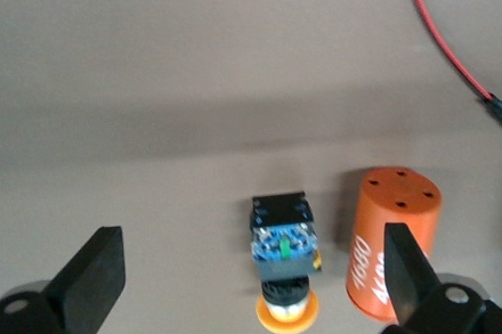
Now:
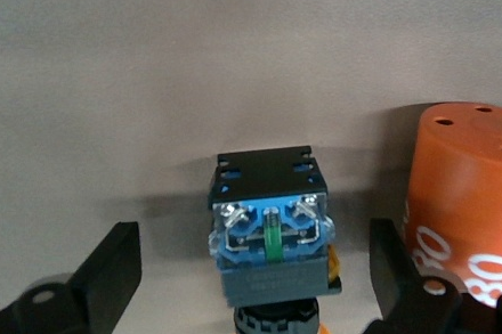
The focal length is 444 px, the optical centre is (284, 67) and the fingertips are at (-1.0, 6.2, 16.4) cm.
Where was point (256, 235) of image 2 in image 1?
[276, 244]
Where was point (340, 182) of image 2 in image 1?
[320, 212]
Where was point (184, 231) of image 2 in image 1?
[232, 237]
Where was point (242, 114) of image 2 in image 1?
[266, 176]
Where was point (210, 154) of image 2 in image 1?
[248, 197]
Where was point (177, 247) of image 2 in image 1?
[229, 245]
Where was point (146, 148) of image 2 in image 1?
[213, 193]
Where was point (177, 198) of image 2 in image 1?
[228, 220]
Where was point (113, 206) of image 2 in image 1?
[193, 223]
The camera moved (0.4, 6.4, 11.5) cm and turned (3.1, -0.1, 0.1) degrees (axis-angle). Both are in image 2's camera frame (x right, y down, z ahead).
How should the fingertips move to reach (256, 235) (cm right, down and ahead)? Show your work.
In image 1: (276, 244)
Lens distortion: small
Without the rotation = (276, 244) rotated by (-3.1, 0.1, -0.1) degrees = (277, 272)
Disparity in y = 272 - 235 = 37 px
Pixels from centre = 272 - 67 = 205 px
Depth = (focal length · move down - pixels from centre · move ahead) / disparity = (444 · 6.4 - 205 · 11.5) / 37 = (2841.6 - 2357.5) / 37 = 484.1 / 37 = 13.1 cm
Right of the camera = (x - centre x) · depth / focal length = (256 - 284) · 13.1 / 444 = -0.8 cm
Down from the camera = (y - centre y) · depth / focal length = (235 - 67) · 13.1 / 444 = 5.0 cm
Offset = (right, down, depth) - fingertips = (-0.8, 5.0, 13.1) - (-1.0, 6.2, 16.4) = (0.2, -1.2, -3.3) cm
Would the fingertips close on that exact spot? maybe
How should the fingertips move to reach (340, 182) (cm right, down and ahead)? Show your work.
In image 1: (320, 212)
Lens distortion: small
Without the rotation = (320, 212) rotated by (-3.1, 0.1, -0.1) degrees = (322, 239)
Disparity in y = 239 - 182 = 57 px
Pixels from centre = 239 - 67 = 172 px
Depth = (focal length · move down - pixels from centre · move ahead) / disparity = (444 · 6.4 - 172 · 11.5) / 57 = (2841.6 - 1978) / 57 = 863.6 / 57 = 15.2 cm
Right of the camera = (x - centre x) · depth / focal length = (340 - 284) · 15.2 / 444 = 1.9 cm
Down from the camera = (y - centre y) · depth / focal length = (182 - 67) · 15.2 / 444 = 3.9 cm
Offset = (right, down, depth) - fingertips = (1.9, 3.9, 15.2) - (-1.0, 6.2, 16.4) = (2.9, -2.3, -1.2) cm
Would the fingertips close on that exact spot? no
